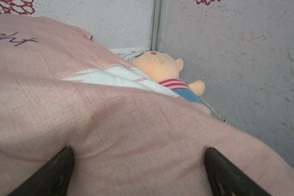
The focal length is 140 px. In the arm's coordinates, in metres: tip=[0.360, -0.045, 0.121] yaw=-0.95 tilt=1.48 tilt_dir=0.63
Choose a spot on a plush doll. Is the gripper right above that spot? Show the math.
Plush doll: pixel (165, 70)
Going straight down, the gripper lands at: (140, 157)
Error right in the image ≈ 0.041 m
Error up in the image ≈ 0.152 m
Image right, in the arm's axes = (cos(yaw), sin(yaw)) = (cos(-0.95), sin(-0.95)) = (0.582, -0.813)
Image up, in the arm's axes = (-sin(yaw), cos(yaw)) = (0.813, 0.582)
Move = error right × image right + error up × image up = 0.041 × (0.582, -0.813) + 0.152 × (0.813, 0.582) = (0.147, 0.055) m
Goal = tip + move = (0.360, -0.045) + (0.147, 0.055) = (0.507, 0.010) m
Length of the move = √(0.147² + 0.055²) = 0.157 m
Lined up (within 0.02 m)? 0.157 ≥ 0.02, so no
